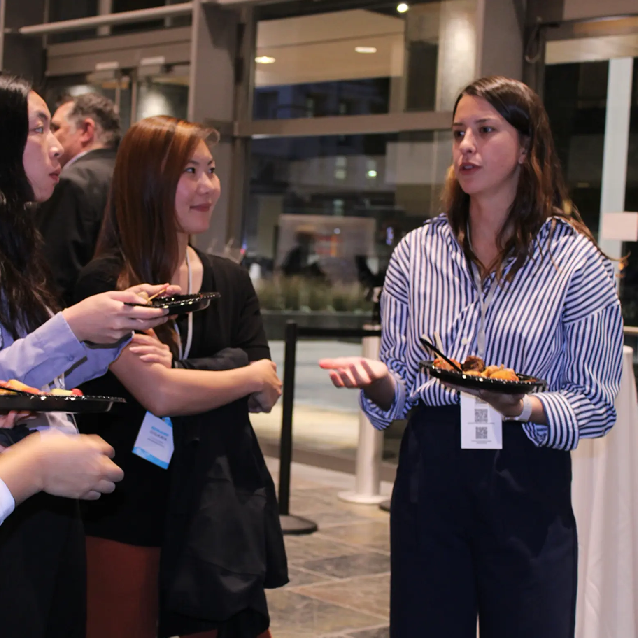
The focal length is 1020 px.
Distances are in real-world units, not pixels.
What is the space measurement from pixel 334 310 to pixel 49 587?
5.34m

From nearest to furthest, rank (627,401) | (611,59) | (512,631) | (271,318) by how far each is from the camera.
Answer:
(512,631) < (627,401) < (611,59) < (271,318)

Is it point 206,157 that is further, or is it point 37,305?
point 206,157

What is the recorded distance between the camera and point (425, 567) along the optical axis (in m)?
2.26

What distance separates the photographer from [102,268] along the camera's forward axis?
263cm

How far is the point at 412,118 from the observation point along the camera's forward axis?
261 inches

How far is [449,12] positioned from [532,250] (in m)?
4.51

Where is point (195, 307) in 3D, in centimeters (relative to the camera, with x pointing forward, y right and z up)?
(224, -27, 2)

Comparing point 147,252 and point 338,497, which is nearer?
point 147,252

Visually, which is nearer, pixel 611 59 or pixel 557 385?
pixel 557 385

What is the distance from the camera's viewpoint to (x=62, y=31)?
860 cm

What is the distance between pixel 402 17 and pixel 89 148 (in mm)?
2867

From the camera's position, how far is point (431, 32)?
6.58 meters

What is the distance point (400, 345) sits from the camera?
2486 millimetres

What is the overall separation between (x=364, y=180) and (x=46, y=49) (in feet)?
12.5

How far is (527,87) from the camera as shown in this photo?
96.1 inches

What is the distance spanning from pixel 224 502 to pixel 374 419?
1.39ft

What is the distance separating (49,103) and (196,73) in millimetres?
2051

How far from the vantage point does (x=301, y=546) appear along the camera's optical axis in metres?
5.29

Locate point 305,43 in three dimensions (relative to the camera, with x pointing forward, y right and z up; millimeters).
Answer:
(7364, -99, 1983)

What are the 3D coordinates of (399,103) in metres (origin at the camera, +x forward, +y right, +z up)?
(6.81, 0.53, 1.44)

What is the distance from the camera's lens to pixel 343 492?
650cm

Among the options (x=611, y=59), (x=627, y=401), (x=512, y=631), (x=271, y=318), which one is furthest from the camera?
(x=271, y=318)
